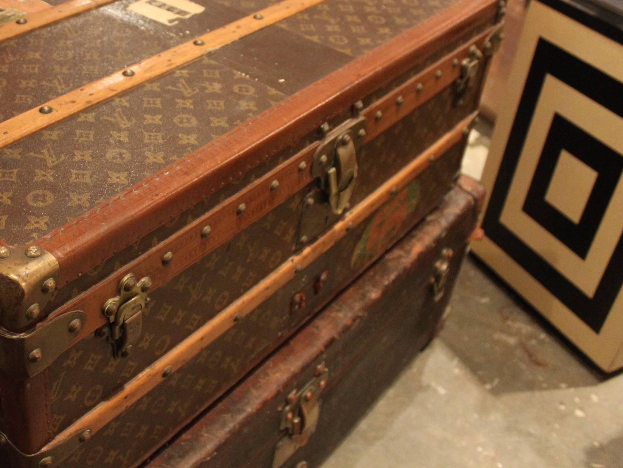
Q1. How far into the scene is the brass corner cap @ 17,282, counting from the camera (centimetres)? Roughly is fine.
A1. 91 centimetres

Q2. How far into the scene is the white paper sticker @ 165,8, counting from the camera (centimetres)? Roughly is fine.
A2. 128 centimetres

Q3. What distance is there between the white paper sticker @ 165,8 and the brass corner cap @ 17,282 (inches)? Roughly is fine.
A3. 19 inches

